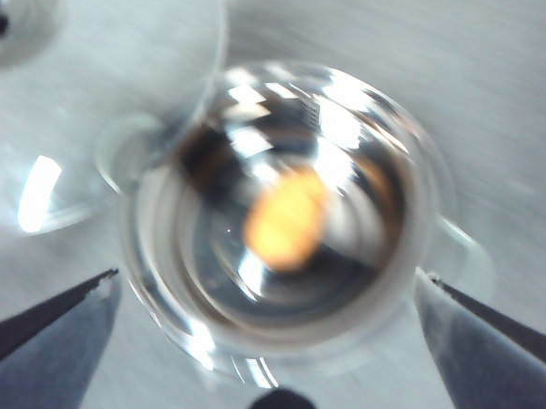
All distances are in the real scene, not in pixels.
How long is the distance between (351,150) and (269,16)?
0.226 meters

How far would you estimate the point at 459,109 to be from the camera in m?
0.464

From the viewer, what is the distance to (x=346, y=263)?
38.1 cm

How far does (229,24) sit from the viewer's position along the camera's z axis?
20.51 inches

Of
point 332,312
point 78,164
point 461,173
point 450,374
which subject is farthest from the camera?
point 78,164

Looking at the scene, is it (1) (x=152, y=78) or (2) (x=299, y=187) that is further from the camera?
(1) (x=152, y=78)

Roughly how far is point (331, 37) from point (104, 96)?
0.912 ft

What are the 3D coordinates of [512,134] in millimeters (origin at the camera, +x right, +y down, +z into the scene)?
(255, -74, 452)

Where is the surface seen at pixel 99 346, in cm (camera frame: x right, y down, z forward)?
(-4.3, 3.5, 10.6)

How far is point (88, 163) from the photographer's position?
1.579 feet

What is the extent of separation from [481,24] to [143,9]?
409mm

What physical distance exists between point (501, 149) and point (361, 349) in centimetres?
25.6

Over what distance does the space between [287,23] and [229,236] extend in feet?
0.944

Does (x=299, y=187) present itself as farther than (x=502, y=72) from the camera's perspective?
No

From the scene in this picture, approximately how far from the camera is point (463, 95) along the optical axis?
46.8cm

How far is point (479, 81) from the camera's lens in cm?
47.1

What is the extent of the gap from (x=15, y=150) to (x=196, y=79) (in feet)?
0.729

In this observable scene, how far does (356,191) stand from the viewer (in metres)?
0.402

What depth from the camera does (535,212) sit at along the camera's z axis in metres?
0.428

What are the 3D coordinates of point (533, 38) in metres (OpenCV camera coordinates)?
(0.296, -0.190, 0.480)

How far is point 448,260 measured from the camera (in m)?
0.422

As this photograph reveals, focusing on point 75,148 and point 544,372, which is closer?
point 544,372

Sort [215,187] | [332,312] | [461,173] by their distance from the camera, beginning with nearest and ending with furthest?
[332,312] → [215,187] → [461,173]
